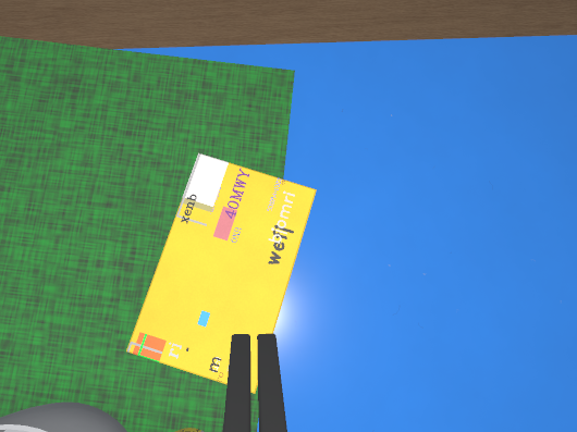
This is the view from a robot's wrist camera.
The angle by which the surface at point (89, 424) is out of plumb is 4 degrees.
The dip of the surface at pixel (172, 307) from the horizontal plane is 0 degrees.
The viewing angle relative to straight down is 16 degrees.
